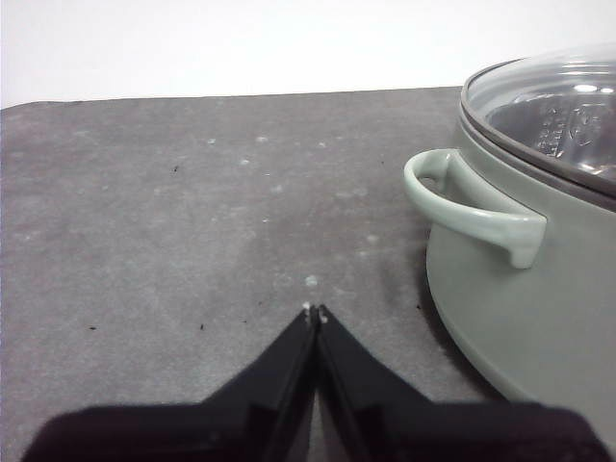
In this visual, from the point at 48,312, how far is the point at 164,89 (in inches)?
19.87

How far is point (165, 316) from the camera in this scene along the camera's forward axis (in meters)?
0.30

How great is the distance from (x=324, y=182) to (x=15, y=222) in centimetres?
29.7

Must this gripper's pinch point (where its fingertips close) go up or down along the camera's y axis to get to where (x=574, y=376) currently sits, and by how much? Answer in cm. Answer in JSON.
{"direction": "down", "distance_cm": 3.2}

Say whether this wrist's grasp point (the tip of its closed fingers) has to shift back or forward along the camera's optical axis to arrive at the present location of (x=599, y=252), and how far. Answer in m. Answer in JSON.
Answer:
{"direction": "forward", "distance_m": 0.022}

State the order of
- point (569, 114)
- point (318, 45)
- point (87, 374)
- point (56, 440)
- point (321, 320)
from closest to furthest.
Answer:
point (56, 440), point (321, 320), point (87, 374), point (569, 114), point (318, 45)

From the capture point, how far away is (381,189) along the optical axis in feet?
1.44

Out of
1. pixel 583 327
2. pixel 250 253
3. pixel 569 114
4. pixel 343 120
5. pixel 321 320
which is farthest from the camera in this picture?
pixel 343 120

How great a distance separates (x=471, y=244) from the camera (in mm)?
208

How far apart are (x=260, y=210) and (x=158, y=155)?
0.626 feet

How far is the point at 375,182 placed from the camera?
45.3 cm

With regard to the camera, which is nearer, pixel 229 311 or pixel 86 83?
pixel 229 311

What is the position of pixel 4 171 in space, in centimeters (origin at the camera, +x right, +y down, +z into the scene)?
(-35.9, -6.9, 50.6)

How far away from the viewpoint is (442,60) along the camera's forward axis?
0.73 meters

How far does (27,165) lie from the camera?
20.46 inches

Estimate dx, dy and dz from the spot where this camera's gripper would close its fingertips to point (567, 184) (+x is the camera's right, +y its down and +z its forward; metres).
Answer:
(0.091, -0.044, 0.026)

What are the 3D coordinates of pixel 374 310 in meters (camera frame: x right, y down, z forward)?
(0.041, 0.054, 0.300)

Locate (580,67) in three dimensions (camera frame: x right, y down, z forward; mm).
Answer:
(180, -111, 297)

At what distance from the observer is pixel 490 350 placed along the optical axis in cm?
21.6

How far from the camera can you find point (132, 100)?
718mm

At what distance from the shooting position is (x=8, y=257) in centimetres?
36.4

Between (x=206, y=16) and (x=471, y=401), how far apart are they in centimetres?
65.0

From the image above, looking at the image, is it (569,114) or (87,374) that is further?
(569,114)

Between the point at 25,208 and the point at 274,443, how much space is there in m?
0.46

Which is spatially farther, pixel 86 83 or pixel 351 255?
pixel 86 83

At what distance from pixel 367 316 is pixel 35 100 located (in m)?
0.70

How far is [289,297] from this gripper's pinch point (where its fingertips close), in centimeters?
18.2
